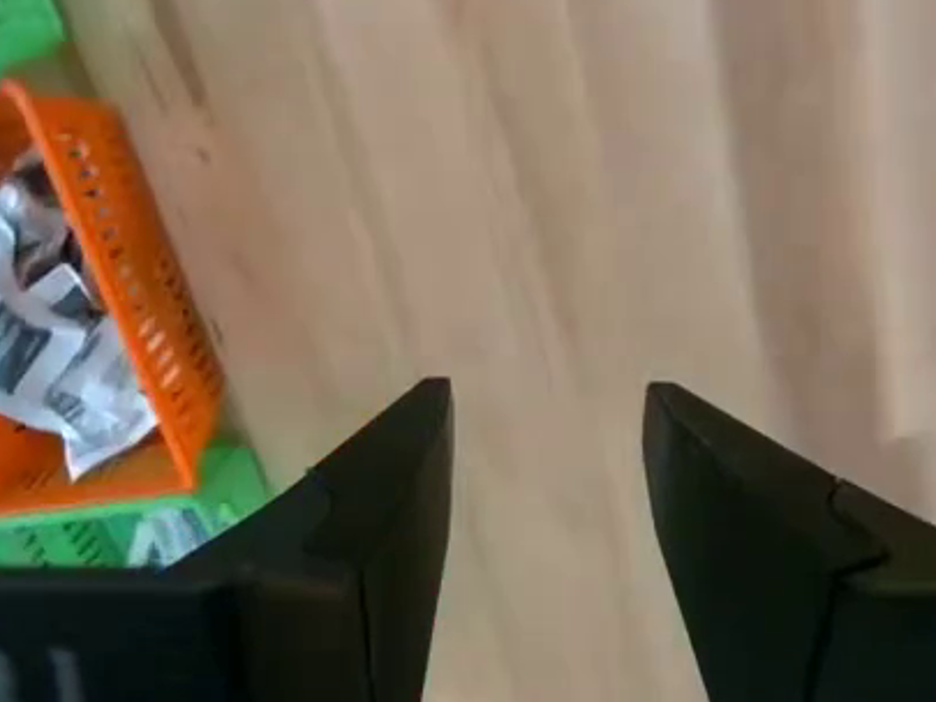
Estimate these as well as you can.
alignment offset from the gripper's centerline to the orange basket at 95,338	left 15.5 cm / down 5.1 cm
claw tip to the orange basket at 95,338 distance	22.4 cm
